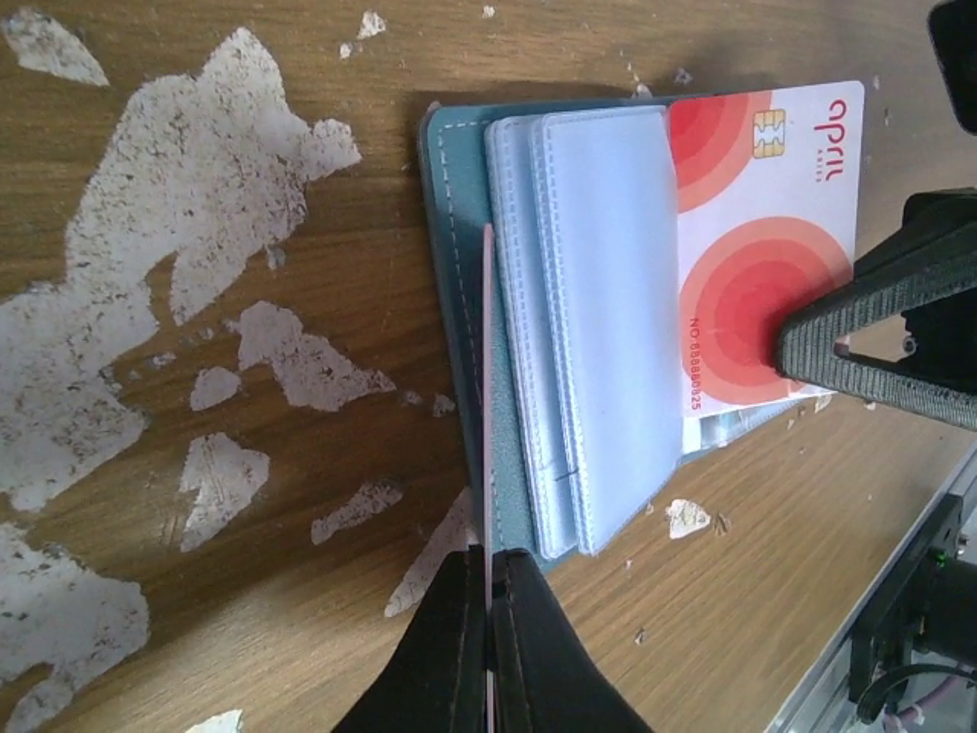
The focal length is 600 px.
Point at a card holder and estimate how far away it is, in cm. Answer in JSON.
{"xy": [605, 187], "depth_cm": 12.3}
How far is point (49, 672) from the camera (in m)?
0.08
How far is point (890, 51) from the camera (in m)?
0.26
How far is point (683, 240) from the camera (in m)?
0.15
